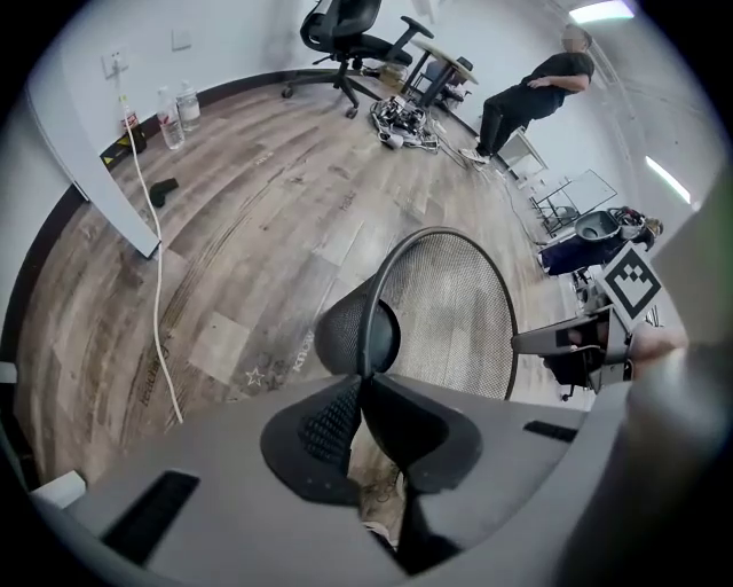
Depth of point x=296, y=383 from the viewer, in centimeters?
30.2 cm
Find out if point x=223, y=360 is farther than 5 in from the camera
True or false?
True
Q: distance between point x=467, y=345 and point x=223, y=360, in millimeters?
668 mm
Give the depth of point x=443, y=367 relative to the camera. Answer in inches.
17.6 in
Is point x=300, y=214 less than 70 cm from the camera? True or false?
True
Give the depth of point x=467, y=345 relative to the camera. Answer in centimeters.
51.2 cm
